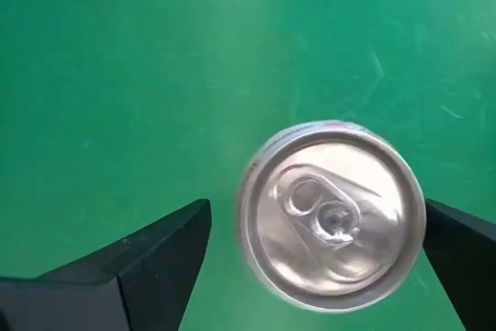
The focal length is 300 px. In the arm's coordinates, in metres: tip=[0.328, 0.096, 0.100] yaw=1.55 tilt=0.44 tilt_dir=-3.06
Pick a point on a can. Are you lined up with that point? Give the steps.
Can: at (332, 220)
Where the gripper would land: (321, 214)
Gap right in the image ~ 0.003 m
Gap up in the image ~ -0.001 m
Image right, in the arm's axes = (cos(yaw), sin(yaw)) = (cos(1.55), sin(1.55)) = (0.021, 1.000)
Image up, in the arm's axes = (-sin(yaw), cos(yaw)) = (-1.000, 0.021)
Move = gap right * image right + gap up * image up = 0.003 * (0.021, 1.000) + (-0.001) * (-1.000, 0.021) = (0.001, 0.003) m
New position = tip + move = (0.328, 0.096) + (0.001, 0.003) = (0.329, 0.099) m
Distance to move = sqrt(0.001**2 + 0.003**2) = 0.003 m
Lined up (within 0.02 m)? 0.003 < 0.02, so yes
